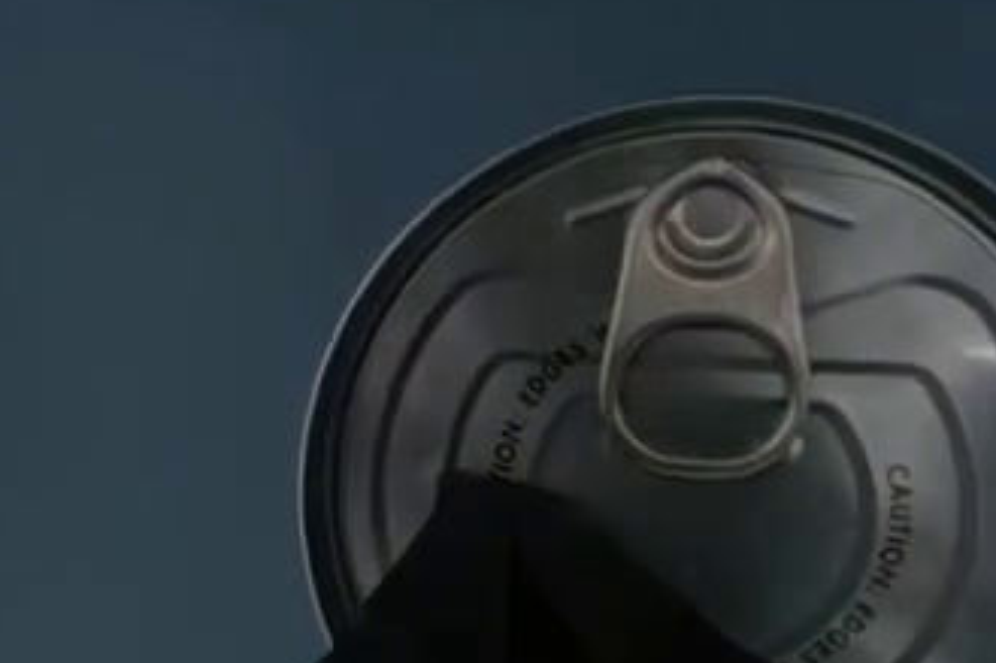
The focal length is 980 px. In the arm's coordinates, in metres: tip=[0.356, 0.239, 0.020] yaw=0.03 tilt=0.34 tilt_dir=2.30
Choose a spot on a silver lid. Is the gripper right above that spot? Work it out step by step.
Silver lid: at (924, 564)
Going straight down, the gripper lands at: (545, 498)
Offset right in the picture ≈ 0.046 m
Offset up in the picture ≈ -0.006 m
Picture right, in the arm's axes = (cos(yaw), sin(yaw)) = (cos(0.03), sin(0.03)) = (1.000, 0.030)
Picture up, in the arm's axes = (-sin(yaw), cos(yaw)) = (-0.030, 1.000)
Move = offset right * picture right + offset up * picture up = 0.046 * (1.000, 0.030) + (-0.006) * (-0.030, 1.000) = (0.046, -0.005) m
Target = tip + move = (0.356, 0.239) + (0.046, -0.005) = (0.402, 0.234) m
Length of the move = sqrt(0.046^2 + (-0.005)^2) = 0.046 m
Lined up (within 0.02 m)? 0.046 >= 0.02, so no
